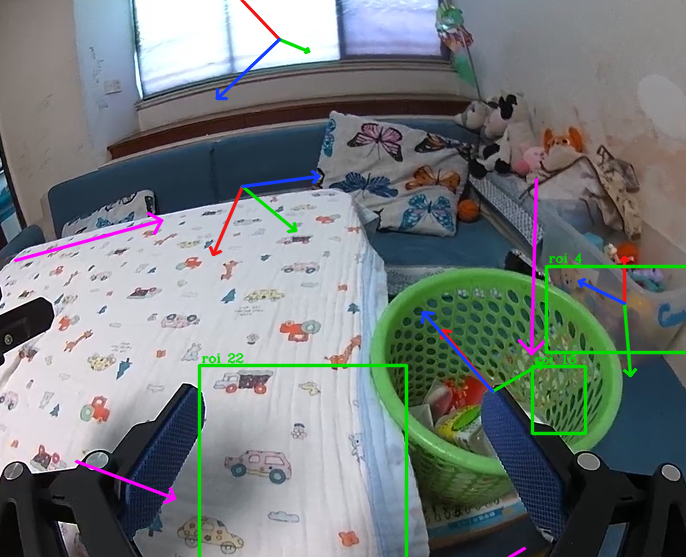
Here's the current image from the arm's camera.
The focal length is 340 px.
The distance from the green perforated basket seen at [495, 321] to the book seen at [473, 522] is twenty-eight centimetres.
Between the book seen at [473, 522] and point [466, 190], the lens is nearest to the book seen at [473, 522].
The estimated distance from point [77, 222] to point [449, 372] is one hundred sixty-nine centimetres.
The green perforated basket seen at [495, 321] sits forty-three centimetres from the camera.
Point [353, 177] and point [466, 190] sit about forty-seven centimetres from each other.
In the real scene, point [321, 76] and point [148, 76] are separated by one hundred eighteen centimetres, point to point.
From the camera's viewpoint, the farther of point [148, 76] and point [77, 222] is point [148, 76].
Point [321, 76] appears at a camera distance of one hundred seventy-nine centimetres.
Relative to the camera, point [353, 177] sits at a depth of one hundred twenty-six centimetres.
